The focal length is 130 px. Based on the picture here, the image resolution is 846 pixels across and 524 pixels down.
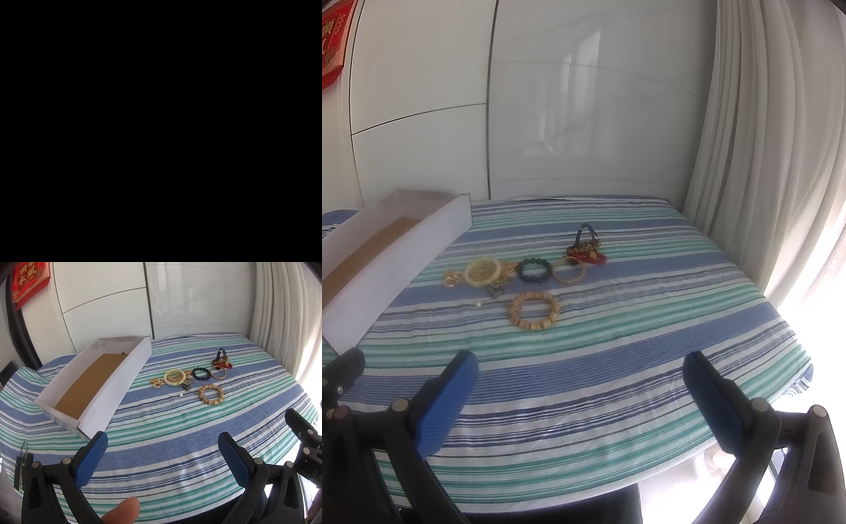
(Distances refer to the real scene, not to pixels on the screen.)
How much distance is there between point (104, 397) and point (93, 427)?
0.084m

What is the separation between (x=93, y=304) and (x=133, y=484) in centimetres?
80.1

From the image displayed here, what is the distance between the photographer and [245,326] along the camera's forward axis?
0.760m

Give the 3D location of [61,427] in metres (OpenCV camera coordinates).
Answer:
(-0.352, 0.121, 0.352)

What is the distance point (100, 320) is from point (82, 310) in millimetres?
133

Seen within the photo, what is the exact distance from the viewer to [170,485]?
0.229 meters

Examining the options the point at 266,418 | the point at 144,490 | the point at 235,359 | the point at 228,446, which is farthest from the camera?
the point at 235,359

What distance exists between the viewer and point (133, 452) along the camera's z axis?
29.6 centimetres

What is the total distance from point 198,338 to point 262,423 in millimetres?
607

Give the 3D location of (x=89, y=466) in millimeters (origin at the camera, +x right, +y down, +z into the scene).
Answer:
(-50, 50, 70)

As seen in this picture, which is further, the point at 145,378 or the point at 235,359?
the point at 235,359

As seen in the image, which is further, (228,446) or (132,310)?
(132,310)

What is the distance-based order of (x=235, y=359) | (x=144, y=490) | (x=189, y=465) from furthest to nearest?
1. (x=235, y=359)
2. (x=189, y=465)
3. (x=144, y=490)

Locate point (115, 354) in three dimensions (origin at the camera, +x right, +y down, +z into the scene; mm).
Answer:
(-245, -209, 658)

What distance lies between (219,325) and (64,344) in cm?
99.6

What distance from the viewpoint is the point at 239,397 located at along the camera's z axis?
1.245ft

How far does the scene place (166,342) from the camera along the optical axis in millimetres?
703

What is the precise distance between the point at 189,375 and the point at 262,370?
0.363 metres

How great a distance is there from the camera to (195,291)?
56.3 cm

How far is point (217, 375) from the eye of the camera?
0.469 meters

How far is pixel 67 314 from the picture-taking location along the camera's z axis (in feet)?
1.630

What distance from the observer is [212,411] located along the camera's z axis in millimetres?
357

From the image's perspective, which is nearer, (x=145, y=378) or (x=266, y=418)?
(x=266, y=418)
